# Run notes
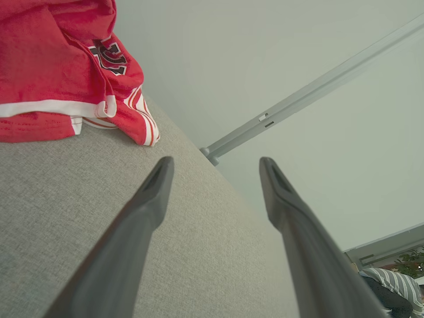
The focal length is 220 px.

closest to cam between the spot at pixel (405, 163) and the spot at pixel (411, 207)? The spot at pixel (405, 163)
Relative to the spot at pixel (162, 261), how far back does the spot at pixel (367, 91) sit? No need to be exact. Approx. 45 centimetres
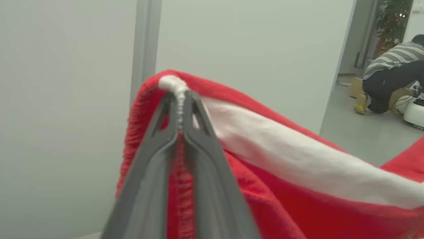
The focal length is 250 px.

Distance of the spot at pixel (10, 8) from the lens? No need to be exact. Approx. 42 centimetres
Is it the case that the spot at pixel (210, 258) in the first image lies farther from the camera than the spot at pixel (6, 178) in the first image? Yes
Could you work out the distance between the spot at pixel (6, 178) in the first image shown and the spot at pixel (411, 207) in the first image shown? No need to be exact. Approx. 144 centimetres
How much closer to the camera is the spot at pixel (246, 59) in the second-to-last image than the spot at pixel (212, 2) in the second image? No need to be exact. 11 centimetres
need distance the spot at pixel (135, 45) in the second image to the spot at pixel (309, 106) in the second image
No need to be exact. Approx. 93 centimetres
